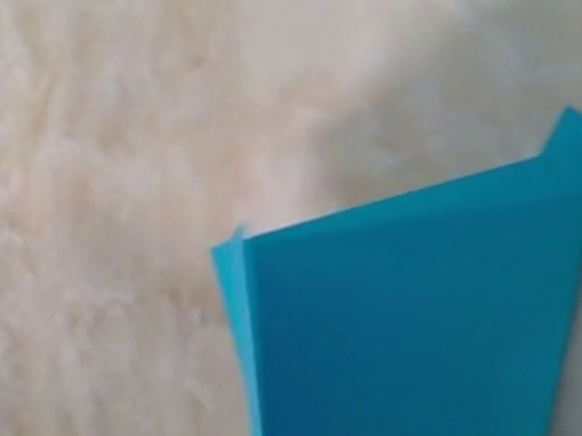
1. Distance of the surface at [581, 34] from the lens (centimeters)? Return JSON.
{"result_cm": 14.2}
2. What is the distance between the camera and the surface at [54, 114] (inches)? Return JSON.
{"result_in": 13.5}
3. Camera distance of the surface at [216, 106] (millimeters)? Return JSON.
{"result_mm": 237}
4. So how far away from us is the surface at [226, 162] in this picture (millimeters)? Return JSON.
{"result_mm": 232}
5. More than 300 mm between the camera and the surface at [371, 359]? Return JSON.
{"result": false}
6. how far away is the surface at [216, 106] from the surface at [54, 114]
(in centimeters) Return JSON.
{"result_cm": 13.3}
